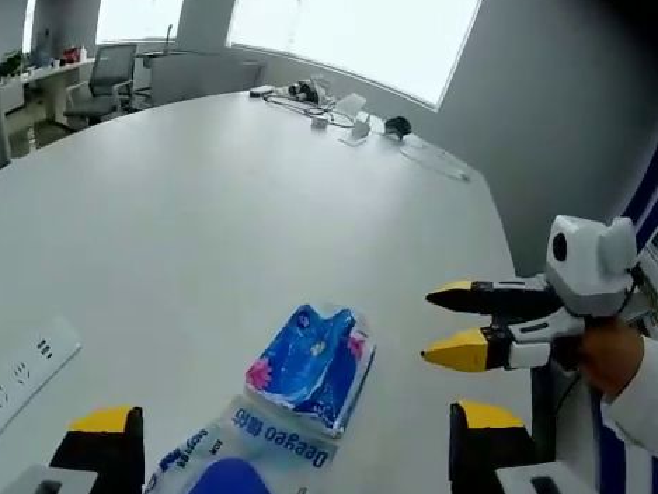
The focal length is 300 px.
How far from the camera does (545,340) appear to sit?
16.8 cm

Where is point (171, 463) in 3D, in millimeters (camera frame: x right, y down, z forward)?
(-126, 176, 168)

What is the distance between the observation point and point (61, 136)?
1932mm

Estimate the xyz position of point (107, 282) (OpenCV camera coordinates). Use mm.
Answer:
(-265, 37, 282)

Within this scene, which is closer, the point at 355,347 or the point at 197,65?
the point at 355,347

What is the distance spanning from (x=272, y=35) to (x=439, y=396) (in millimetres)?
2477

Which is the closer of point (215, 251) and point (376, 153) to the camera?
point (215, 251)

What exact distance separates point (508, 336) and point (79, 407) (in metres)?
0.369

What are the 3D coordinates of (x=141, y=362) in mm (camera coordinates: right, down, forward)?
(-184, 111, 232)

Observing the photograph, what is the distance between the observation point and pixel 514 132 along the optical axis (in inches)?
62.34

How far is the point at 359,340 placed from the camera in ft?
1.103

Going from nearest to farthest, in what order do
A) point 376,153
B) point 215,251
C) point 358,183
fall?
point 215,251
point 358,183
point 376,153

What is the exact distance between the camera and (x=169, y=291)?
0.308 meters

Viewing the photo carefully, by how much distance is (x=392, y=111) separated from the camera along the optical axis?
6.140ft

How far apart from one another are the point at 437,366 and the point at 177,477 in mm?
330

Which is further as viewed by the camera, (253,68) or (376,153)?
(253,68)

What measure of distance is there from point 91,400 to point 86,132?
73.5 centimetres

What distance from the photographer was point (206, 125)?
2.412 ft

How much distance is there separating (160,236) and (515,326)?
427 millimetres

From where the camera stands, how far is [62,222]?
1.046 ft

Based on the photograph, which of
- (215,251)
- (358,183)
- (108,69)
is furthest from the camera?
(108,69)

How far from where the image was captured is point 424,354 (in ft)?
0.648

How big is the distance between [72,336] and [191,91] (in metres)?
1.282
